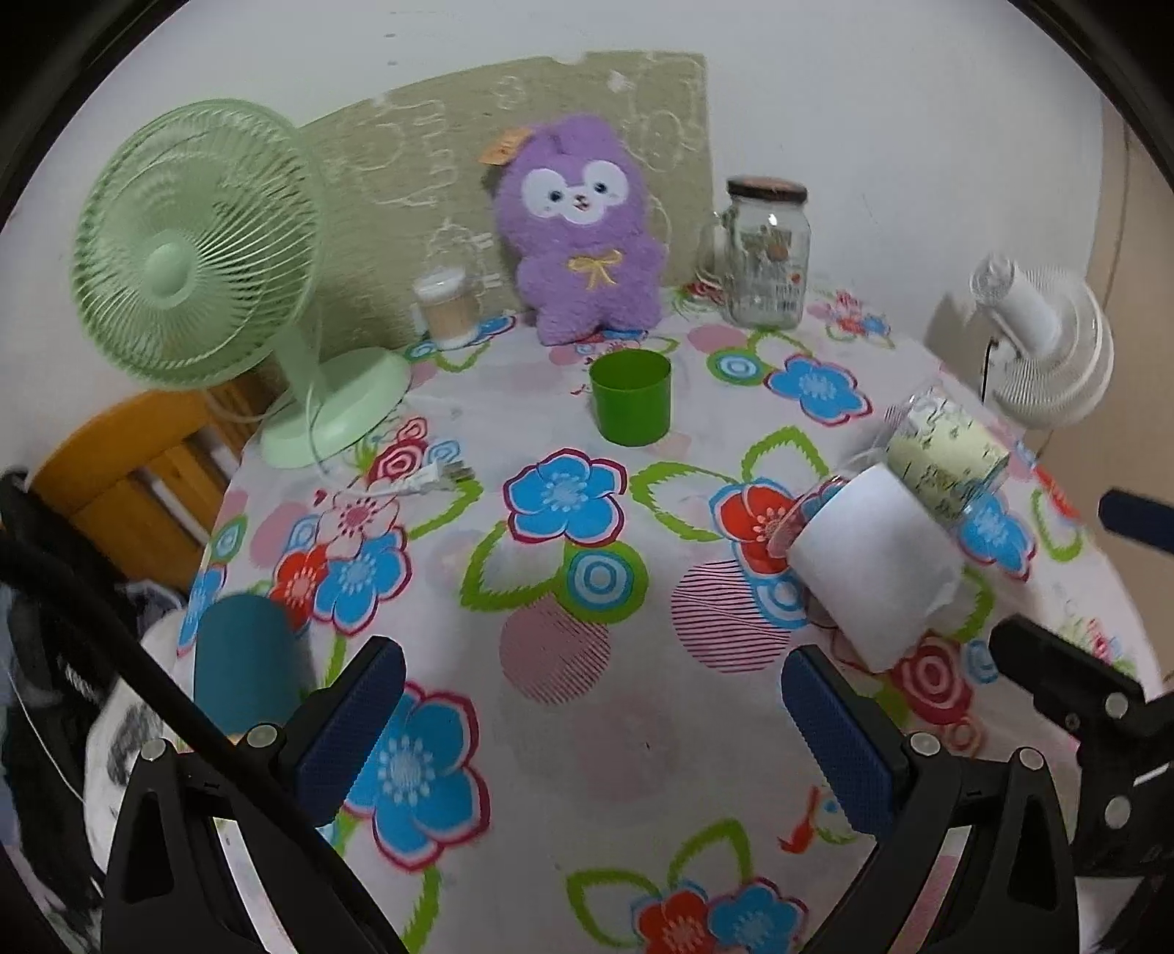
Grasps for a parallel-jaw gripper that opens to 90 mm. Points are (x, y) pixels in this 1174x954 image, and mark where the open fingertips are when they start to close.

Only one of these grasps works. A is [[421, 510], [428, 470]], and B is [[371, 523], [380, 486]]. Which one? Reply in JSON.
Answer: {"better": "A", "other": "slips"}

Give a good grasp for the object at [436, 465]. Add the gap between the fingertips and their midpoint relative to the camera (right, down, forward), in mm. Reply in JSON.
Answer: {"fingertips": [[429, 517], [445, 456]], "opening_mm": 55, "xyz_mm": [-102, -17, 286]}

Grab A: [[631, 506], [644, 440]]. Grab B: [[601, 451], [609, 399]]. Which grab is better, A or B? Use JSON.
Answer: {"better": "B", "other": "misses"}

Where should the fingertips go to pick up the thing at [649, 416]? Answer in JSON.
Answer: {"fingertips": [[586, 429], [682, 420]]}

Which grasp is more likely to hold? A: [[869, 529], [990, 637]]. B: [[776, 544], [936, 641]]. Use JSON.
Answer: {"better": "B", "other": "finger_hits_object"}

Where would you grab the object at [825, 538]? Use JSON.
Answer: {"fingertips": [[793, 530], [923, 652]]}

